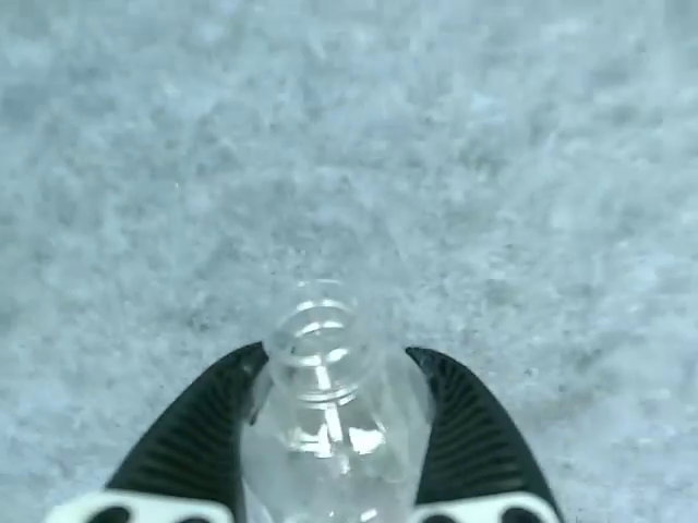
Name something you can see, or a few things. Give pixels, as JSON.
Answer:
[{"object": "uncapped bottle", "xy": [322, 403]}]

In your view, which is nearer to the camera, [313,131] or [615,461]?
[313,131]

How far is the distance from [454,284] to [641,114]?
52 mm

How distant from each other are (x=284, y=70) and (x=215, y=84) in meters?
0.014

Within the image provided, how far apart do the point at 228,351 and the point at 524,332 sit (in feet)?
0.261

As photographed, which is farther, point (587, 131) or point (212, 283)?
point (212, 283)

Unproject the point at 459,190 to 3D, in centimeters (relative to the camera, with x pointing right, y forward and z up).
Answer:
(2.1, 10.6, 1.6)

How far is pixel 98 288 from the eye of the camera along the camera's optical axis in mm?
129

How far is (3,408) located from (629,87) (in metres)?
0.195

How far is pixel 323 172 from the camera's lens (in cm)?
10.6

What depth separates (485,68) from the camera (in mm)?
92

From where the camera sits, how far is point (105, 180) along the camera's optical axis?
111 millimetres

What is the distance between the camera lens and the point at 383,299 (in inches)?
4.83

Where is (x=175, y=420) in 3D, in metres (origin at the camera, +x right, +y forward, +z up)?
(-0.034, 0.091, -0.029)

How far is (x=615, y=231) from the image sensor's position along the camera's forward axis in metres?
0.108

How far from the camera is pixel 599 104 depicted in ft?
0.308

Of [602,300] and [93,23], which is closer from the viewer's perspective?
[93,23]

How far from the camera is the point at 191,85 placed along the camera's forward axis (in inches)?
3.86
